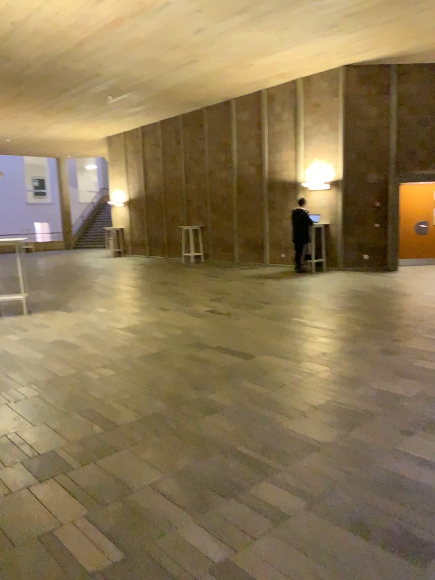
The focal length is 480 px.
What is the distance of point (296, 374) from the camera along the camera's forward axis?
14.3ft

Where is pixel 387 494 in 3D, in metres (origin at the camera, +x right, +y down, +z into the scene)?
(0.87, 1.07, 2.46)

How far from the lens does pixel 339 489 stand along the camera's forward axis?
2.50 meters

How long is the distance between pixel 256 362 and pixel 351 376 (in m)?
0.94

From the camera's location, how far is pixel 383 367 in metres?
4.45

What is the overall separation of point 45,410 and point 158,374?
43.9 inches

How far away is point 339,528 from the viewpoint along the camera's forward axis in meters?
2.18

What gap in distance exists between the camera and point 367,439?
120 inches

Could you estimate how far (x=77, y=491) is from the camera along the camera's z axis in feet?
8.42

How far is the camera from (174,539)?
84.3 inches

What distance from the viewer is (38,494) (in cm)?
256

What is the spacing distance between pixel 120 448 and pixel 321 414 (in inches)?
56.1

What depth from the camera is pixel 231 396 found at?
383 centimetres

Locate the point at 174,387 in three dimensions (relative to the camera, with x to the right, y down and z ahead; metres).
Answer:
(-0.36, 0.88, 4.09)

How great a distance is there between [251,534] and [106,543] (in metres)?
0.64

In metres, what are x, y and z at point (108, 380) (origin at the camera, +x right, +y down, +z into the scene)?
(-0.97, 0.87, 4.33)

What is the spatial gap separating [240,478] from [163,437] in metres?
0.72
